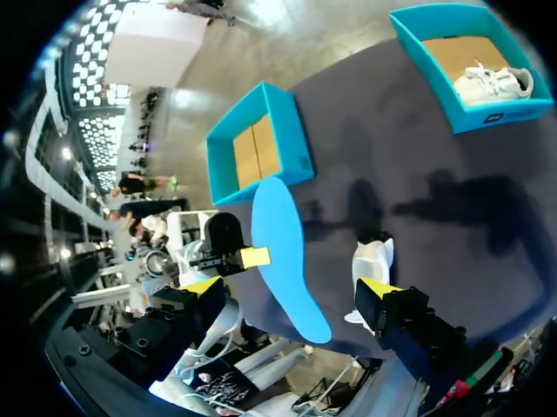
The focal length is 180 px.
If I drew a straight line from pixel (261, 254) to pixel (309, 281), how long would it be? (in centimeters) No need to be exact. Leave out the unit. 40
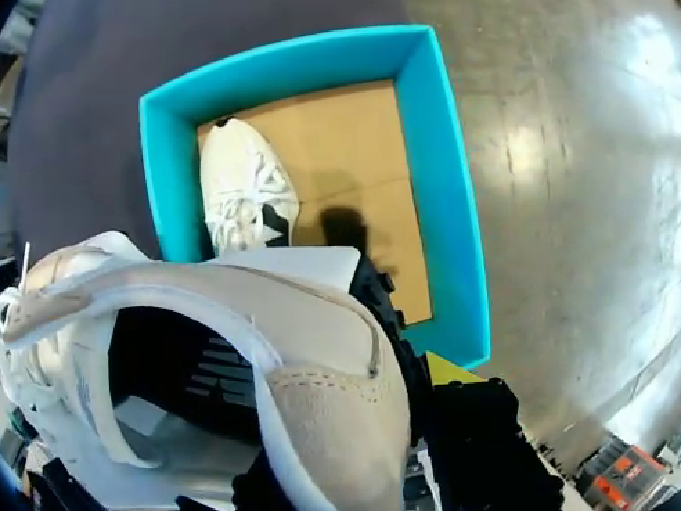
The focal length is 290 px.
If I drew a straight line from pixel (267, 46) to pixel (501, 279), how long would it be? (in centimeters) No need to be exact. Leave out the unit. 142
